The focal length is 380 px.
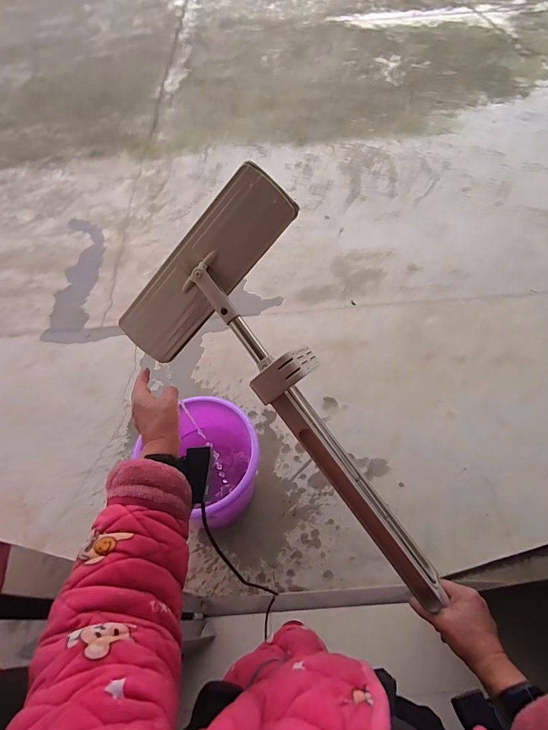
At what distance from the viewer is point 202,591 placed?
1344 millimetres

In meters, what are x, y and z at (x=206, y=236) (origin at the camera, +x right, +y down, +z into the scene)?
(-0.098, -0.186, 0.545)

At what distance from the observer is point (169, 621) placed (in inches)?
14.45

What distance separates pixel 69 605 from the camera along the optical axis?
13.33 inches

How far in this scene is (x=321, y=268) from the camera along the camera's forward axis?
7.931 ft

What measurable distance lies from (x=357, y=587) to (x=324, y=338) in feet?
3.72

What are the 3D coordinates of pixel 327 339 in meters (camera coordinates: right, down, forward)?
(0.279, -0.132, 1.982)

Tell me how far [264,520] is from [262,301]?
1260mm

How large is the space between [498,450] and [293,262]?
5.073ft

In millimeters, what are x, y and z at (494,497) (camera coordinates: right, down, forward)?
(877, 527, 1506)

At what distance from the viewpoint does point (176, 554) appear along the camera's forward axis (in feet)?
1.35

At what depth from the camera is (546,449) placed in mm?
1593

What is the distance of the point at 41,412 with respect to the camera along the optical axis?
5.994 feet

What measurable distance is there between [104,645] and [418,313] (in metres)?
2.15

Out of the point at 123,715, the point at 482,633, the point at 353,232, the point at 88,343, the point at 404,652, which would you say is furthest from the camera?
the point at 353,232

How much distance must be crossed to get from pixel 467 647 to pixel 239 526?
1091 millimetres

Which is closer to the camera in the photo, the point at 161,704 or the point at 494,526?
the point at 161,704

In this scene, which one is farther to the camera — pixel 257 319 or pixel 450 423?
pixel 257 319

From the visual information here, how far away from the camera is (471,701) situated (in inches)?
16.50

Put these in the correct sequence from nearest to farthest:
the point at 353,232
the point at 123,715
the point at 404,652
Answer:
the point at 123,715
the point at 404,652
the point at 353,232

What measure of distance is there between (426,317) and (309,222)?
113.3 cm

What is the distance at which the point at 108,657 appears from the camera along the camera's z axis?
28.9cm

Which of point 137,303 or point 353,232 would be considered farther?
point 353,232
